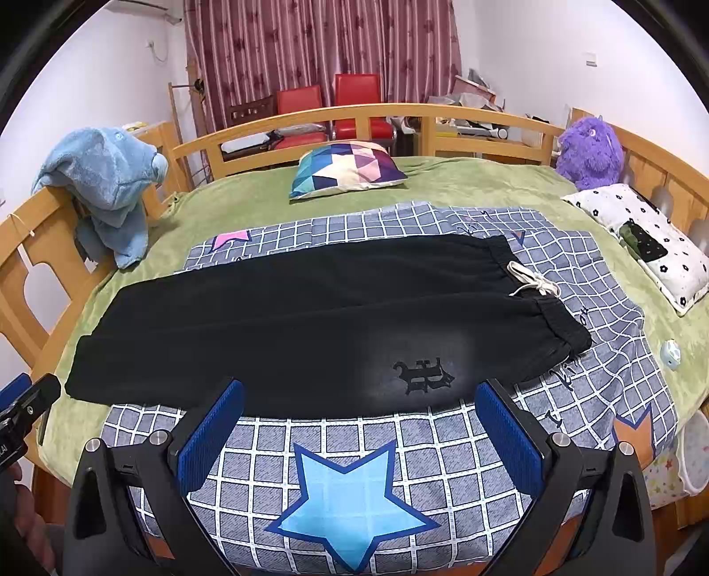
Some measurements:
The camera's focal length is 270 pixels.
<question>Please determine how far apart pixel (290,88) and pixel (264,170) are.
A: 279.4 cm
B: 569.7 cm
C: 137.0 cm</question>
<answer>C: 137.0 cm</answer>
<question>Which sits in front relative to the camera, pixel (410,248) or pixel (448,91)?
A: pixel (410,248)
B: pixel (448,91)</question>
<answer>A: pixel (410,248)</answer>
<question>Could you estimate how far pixel (216,510) is from the camera?
A: 9.9 cm
B: 4.7 cm
C: 20.6 cm</question>
<answer>C: 20.6 cm</answer>
<question>Any idea how far pixel (216,510) is from pixel (392,532)?
A: 35.5 cm
B: 65.7 cm
C: 19.1 cm</question>
<answer>C: 19.1 cm</answer>
<question>How far away does pixel (392,476) sit from the point where this was shot?
A: 11.6 cm
B: 50.3 cm
C: 24.2 cm
D: 104.6 cm</question>
<answer>C: 24.2 cm</answer>
